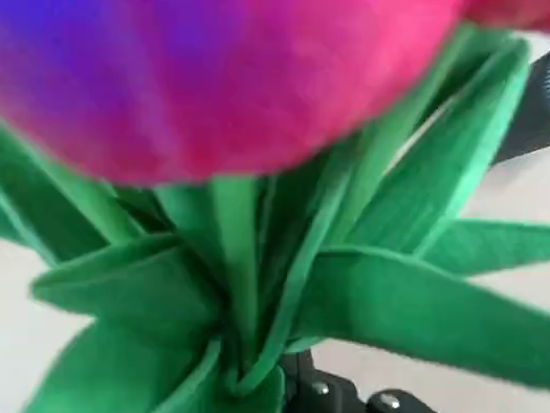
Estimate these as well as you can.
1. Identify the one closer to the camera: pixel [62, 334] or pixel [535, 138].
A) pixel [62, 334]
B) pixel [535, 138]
B
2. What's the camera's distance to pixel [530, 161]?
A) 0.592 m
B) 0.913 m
A
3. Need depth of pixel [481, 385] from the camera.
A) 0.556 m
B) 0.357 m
A
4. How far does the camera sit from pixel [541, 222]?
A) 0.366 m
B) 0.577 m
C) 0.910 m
B
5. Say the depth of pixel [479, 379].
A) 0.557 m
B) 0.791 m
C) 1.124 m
A
